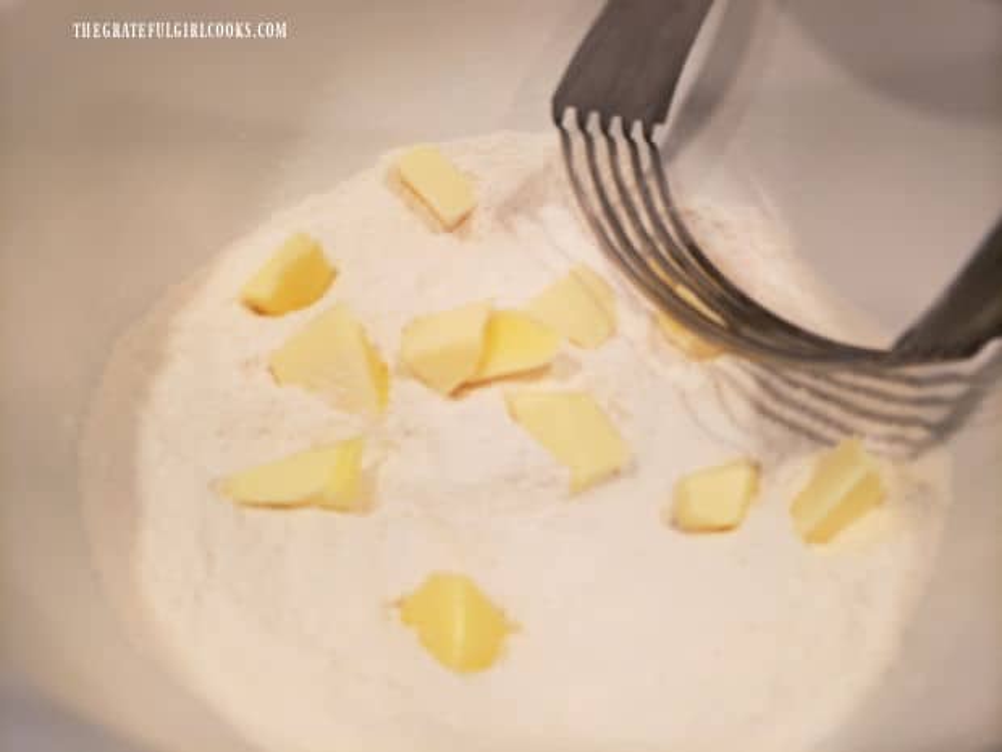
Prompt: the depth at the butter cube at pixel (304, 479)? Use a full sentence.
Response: The butter cube at pixel (304, 479) appears at a camera distance of 11.6 in.

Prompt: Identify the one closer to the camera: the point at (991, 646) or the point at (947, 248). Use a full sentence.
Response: Checking the point at (991, 646) against the point at (947, 248), the one with less depth is the point at (991, 646).

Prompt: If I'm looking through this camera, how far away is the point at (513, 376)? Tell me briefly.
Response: The camera depth at the point at (513, 376) is 12.5 in.

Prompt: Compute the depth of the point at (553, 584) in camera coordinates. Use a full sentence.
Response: From where the picture was taken, the point at (553, 584) is about 11.5 in away.

